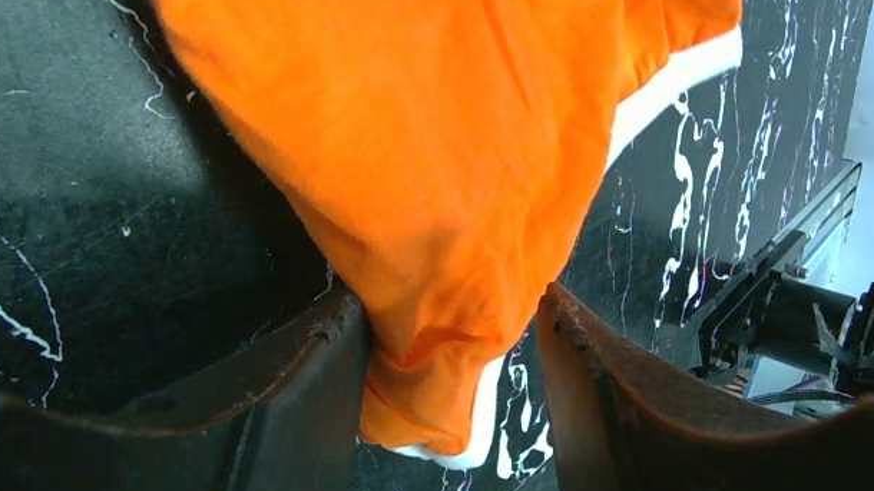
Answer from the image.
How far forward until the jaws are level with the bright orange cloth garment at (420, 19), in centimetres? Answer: 3.5 centimetres
